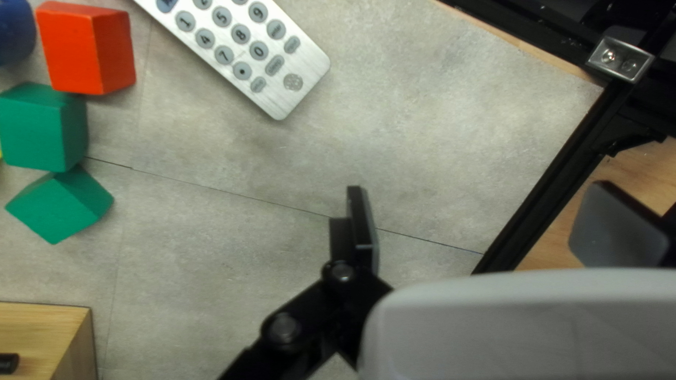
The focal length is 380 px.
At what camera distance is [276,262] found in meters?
0.315

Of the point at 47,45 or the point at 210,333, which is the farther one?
the point at 210,333

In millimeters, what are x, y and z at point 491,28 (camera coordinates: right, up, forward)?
(96, 101, 233)

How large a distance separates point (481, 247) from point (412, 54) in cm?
18.4

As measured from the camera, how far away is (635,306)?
7.3cm

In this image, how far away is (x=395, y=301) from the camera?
0.080 metres

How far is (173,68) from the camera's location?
22.5cm

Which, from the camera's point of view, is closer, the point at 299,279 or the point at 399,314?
the point at 399,314

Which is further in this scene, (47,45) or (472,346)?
(47,45)

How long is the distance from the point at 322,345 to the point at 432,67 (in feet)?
0.642

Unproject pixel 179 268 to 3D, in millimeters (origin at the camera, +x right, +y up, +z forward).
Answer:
(-126, -61, 306)

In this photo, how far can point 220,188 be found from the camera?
272 millimetres

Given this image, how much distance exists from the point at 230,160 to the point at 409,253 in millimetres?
169

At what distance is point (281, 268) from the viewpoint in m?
0.320

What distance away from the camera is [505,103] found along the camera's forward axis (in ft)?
0.857

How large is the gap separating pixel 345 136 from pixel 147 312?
23.0 cm

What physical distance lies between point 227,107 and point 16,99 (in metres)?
0.107

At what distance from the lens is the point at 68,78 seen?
193 millimetres

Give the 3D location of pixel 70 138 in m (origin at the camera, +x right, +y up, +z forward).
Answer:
(-0.151, 0.031, 0.216)

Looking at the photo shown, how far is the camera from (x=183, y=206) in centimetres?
27.6

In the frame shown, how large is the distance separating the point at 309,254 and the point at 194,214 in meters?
0.096

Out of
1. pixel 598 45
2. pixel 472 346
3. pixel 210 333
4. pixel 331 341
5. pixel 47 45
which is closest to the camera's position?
pixel 472 346

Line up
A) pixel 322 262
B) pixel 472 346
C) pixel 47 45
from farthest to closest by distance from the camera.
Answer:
pixel 322 262 → pixel 47 45 → pixel 472 346
